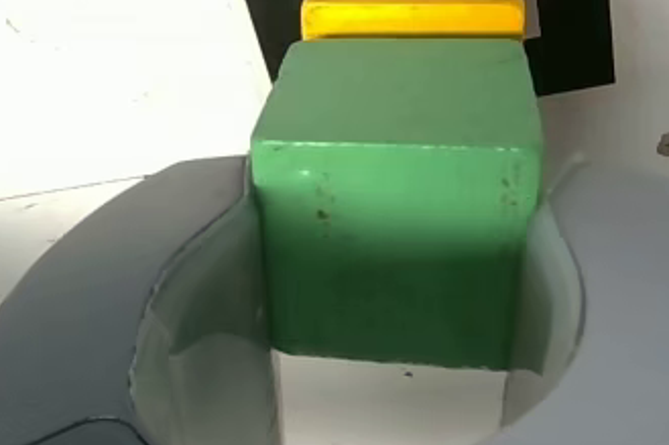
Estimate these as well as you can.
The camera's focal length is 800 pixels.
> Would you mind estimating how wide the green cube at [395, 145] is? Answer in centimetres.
3.7 centimetres.
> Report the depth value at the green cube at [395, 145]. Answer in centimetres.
10.5 centimetres.
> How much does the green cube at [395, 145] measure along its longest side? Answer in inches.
2.1 inches.
